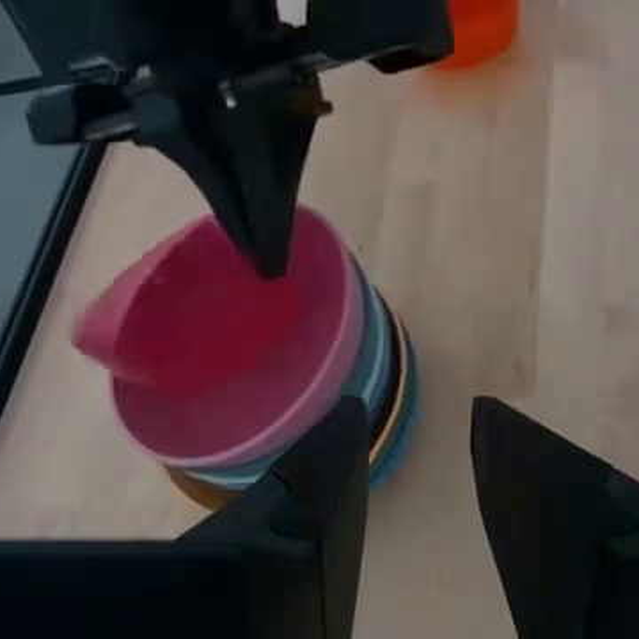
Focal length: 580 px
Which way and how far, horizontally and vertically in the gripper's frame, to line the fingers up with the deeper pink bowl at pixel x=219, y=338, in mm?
Left 94 mm, down 56 mm.
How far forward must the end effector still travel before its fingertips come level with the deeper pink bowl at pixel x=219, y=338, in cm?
Roughly 19.1 cm.
